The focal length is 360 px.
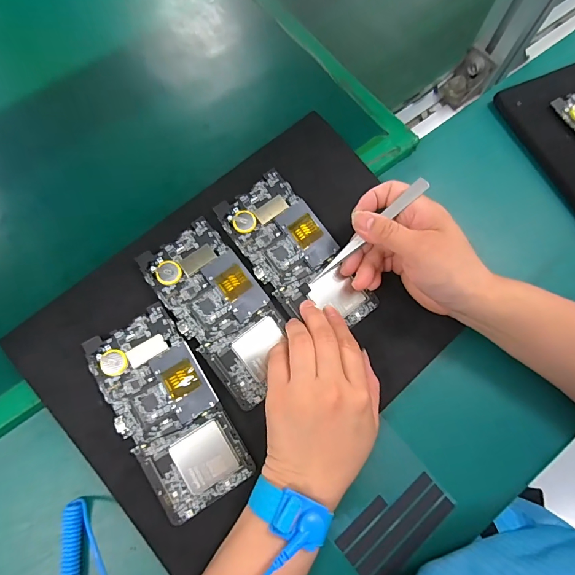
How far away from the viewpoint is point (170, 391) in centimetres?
28.7

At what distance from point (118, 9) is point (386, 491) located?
2.685 feet

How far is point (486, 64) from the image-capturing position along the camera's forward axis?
373 mm

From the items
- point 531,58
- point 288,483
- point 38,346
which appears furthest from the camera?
point 531,58

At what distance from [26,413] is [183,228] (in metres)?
0.200

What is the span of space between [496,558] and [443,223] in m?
0.221

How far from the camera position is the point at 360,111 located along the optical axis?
381 mm

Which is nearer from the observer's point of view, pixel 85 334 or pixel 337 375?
pixel 337 375

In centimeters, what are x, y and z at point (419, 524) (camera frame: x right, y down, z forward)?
(10.6, 18.9, 28.9)

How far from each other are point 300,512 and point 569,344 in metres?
0.231

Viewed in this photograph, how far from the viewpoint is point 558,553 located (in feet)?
0.710

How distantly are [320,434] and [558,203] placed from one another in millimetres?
338

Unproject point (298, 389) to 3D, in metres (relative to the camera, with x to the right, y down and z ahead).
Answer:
(0.008, 0.071, 0.251)

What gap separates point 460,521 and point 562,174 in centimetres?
33.9

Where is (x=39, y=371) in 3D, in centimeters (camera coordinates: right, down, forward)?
(-19.4, 6.6, 28.3)

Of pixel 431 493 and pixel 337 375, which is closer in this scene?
pixel 337 375

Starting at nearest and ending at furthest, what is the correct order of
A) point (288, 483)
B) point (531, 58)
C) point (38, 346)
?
point (288, 483), point (38, 346), point (531, 58)

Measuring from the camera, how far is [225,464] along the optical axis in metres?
0.281

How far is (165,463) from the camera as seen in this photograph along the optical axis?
0.278m

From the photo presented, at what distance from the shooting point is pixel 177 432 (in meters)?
0.283

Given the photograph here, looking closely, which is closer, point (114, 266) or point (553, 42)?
point (114, 266)

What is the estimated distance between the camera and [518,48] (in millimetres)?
361

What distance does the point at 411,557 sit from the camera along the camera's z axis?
283 mm
